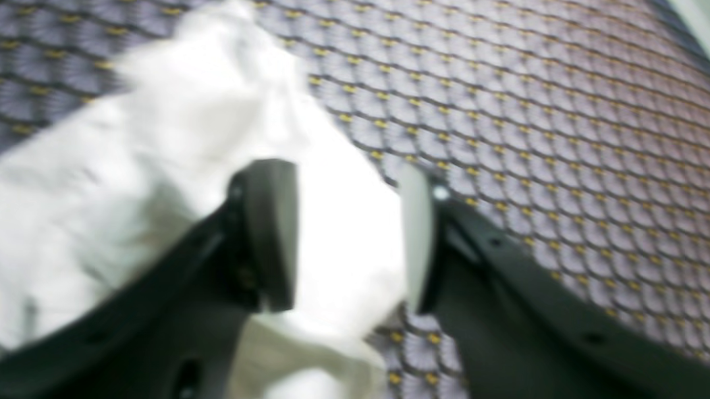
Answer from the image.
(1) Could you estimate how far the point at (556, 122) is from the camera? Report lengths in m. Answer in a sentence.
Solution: In this image, the depth of the point at (556, 122) is roughly 0.338 meters.
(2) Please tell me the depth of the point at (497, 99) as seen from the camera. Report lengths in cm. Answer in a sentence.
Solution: Relative to the camera, the point at (497, 99) sits at a depth of 32.2 centimeters.
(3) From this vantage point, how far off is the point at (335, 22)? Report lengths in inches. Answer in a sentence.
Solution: The z-distance from the camera to the point at (335, 22) is 11.4 inches.
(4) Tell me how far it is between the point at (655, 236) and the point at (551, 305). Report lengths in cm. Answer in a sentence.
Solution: The point at (655, 236) and the point at (551, 305) are 37.2 centimeters apart.
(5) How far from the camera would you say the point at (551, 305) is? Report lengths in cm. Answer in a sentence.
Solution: The camera sees the point at (551, 305) at a depth of 6.1 centimeters.
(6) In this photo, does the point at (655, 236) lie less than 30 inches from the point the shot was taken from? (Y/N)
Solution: Y
